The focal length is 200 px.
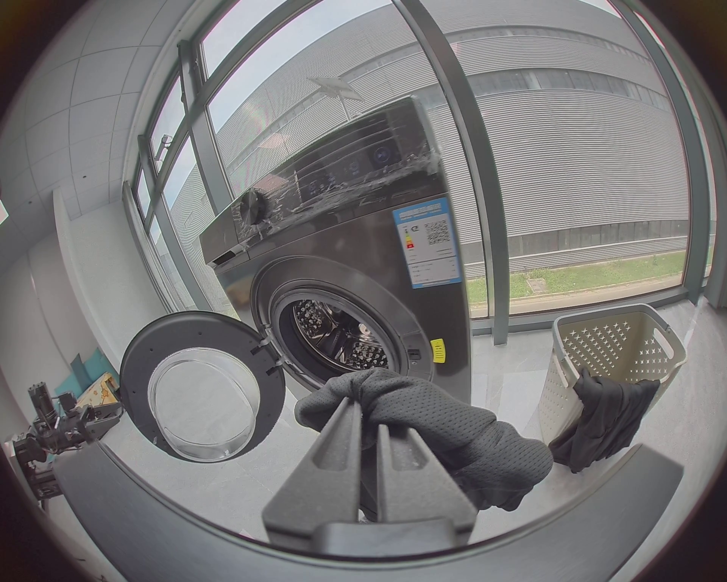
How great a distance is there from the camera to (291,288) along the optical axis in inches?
15.02

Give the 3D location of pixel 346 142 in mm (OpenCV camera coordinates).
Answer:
(-21, -186, 210)

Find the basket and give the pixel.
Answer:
(616, 344)

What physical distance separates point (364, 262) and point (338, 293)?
0.295 feet

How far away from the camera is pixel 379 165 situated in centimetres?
20.4

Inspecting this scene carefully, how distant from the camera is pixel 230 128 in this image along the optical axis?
93.5 cm

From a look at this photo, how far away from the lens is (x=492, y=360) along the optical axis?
2.481 ft

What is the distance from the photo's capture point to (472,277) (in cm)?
84.2

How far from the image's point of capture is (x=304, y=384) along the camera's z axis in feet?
1.85

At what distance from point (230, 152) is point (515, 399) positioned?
2068 millimetres

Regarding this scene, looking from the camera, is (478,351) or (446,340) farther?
(478,351)

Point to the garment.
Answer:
(431, 424)

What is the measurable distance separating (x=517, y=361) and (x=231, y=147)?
80.99 inches

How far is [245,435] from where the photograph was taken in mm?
408

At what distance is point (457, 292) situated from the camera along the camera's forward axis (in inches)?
9.96

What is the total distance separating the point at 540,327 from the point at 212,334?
4.242 ft

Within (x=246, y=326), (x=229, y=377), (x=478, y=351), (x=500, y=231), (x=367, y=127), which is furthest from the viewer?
(x=478, y=351)

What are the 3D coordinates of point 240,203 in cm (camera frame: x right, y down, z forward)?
(-23.8, -16.9, 32.2)

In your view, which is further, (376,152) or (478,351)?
(478,351)
